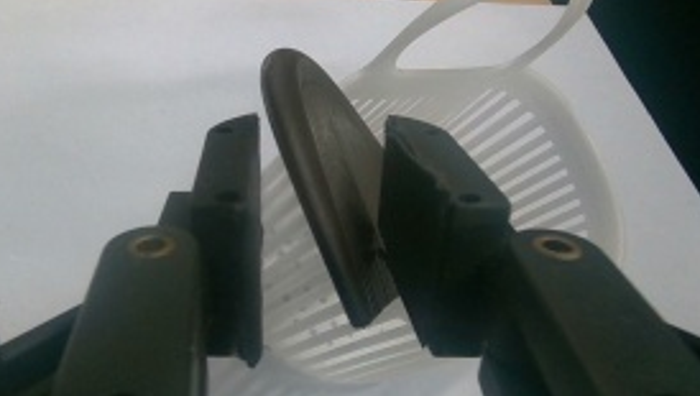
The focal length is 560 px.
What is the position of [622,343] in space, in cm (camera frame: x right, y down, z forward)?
(3.0, 1.6, 6.5)

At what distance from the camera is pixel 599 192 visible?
0.23m

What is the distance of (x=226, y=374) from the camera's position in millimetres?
199

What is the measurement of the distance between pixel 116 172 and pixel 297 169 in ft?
0.51

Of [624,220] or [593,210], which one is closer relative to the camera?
[593,210]

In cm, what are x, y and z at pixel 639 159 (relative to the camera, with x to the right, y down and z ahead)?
(24.4, -3.2, 50.3)

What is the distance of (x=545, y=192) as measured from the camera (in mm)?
244

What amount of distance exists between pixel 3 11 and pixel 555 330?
0.765 ft

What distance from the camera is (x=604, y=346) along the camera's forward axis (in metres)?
0.06

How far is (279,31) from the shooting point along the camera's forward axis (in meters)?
0.30

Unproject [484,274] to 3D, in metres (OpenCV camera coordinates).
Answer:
(0.021, 0.012, 0.089)

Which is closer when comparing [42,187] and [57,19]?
[42,187]

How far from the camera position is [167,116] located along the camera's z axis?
9.21 inches

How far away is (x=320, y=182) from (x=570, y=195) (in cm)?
18.4

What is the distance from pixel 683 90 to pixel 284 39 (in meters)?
0.96

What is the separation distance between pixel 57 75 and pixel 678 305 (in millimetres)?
436

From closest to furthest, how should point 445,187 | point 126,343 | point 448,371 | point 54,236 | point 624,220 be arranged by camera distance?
point 126,343
point 445,187
point 54,236
point 448,371
point 624,220

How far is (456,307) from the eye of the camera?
0.09m

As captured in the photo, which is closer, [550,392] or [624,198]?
[550,392]

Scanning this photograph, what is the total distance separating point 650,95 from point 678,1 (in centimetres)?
15.9

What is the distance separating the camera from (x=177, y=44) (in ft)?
0.84

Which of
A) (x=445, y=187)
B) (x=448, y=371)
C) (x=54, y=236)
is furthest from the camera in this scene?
(x=448, y=371)

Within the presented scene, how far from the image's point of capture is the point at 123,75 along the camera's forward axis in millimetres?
230
